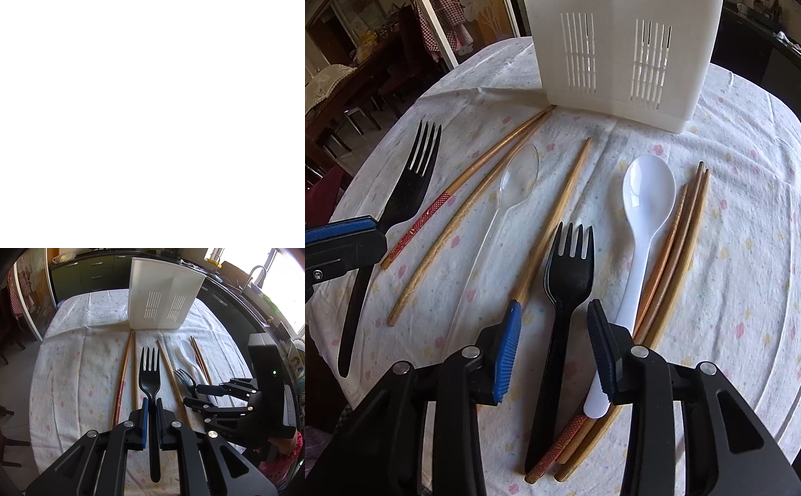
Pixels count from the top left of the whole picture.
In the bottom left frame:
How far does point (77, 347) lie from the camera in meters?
0.21

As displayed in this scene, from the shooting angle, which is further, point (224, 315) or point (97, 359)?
point (224, 315)

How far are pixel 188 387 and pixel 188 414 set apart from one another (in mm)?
50

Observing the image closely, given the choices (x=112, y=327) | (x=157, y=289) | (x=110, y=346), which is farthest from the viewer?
(x=112, y=327)

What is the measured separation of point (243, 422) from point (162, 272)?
0.24m

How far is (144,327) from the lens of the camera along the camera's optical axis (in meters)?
0.26

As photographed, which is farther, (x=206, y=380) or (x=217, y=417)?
(x=206, y=380)

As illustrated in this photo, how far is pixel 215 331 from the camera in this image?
32.0 cm

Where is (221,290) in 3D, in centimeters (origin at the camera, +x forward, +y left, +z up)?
(49.4, -43.1, 50.9)

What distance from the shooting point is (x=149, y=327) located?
262 mm

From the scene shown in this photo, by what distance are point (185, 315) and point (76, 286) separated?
175.6 cm

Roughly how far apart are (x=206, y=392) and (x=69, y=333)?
0.33m

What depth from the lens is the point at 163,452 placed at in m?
0.15

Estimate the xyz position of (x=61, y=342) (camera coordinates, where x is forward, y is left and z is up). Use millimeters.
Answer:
(208, 209, 72)

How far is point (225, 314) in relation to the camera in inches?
21.97

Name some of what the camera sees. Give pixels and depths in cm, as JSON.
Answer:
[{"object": "white caddy", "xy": [163, 297], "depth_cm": 19.3}]

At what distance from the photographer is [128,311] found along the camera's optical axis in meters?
0.23

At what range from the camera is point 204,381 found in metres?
0.22
